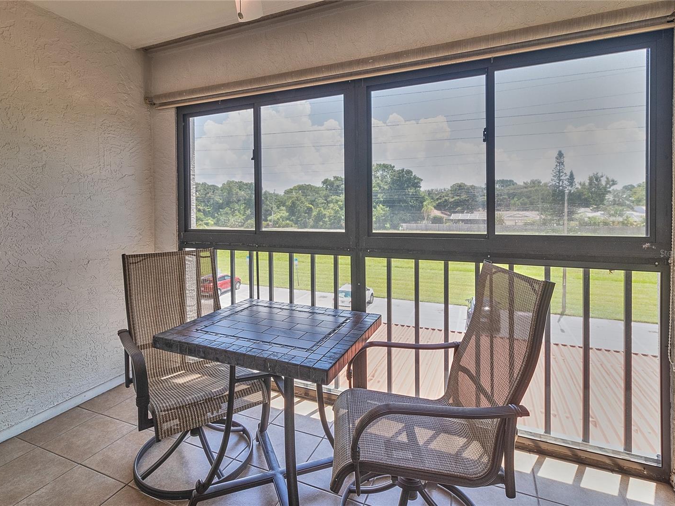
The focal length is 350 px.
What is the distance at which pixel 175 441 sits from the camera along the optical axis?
1922 millimetres

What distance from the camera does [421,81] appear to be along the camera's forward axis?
2.16m

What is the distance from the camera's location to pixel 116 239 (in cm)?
265

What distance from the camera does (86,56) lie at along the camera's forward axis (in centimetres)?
239

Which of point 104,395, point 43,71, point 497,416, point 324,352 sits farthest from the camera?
point 104,395

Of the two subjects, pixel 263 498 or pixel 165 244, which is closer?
pixel 263 498

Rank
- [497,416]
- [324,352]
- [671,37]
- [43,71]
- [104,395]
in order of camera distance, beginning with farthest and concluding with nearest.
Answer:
[104,395]
[43,71]
[671,37]
[324,352]
[497,416]

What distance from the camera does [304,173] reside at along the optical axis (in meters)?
2.51

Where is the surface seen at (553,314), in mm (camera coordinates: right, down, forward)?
(1217, 348, 2048)

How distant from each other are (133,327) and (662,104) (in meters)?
2.91

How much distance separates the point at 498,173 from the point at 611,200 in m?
0.54

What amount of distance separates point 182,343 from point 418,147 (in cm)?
171

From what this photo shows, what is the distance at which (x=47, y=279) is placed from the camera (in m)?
2.22

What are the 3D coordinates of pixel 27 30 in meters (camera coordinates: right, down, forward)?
(-1.90, -1.36, 2.07)

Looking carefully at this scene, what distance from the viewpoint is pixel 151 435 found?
6.86 ft

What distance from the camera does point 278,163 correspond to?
258cm

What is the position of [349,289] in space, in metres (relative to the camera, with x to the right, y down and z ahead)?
(0.08, 0.25, 2.42)

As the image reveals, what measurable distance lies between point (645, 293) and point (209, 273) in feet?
7.90

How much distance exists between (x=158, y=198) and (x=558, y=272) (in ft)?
9.63

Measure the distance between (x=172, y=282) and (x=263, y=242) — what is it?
0.72 metres

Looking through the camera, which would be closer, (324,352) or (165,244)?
(324,352)

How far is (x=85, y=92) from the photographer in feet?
7.87
